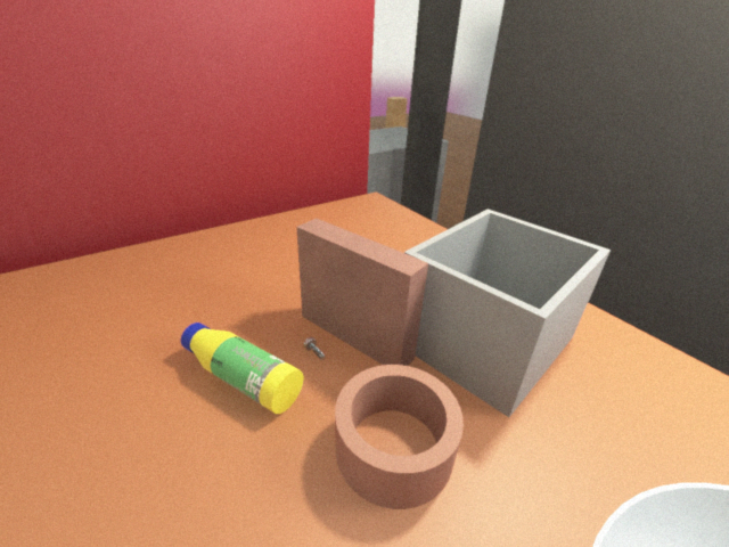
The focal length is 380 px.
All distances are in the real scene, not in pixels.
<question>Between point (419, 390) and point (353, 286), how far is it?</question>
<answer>12.0 cm</answer>
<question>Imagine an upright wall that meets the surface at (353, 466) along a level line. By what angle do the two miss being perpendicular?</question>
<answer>90 degrees</answer>
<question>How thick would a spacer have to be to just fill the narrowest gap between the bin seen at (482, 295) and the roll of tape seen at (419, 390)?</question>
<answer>5.1 cm</answer>
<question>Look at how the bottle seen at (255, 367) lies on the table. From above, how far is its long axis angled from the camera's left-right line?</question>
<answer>32 degrees</answer>
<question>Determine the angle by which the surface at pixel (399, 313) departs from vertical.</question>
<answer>0 degrees</answer>
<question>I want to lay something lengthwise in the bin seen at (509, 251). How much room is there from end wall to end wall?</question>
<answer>14.9 cm</answer>
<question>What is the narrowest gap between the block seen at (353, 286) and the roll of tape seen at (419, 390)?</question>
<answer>3.4 cm</answer>
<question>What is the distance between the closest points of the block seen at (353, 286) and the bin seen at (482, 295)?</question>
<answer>0.4 cm</answer>
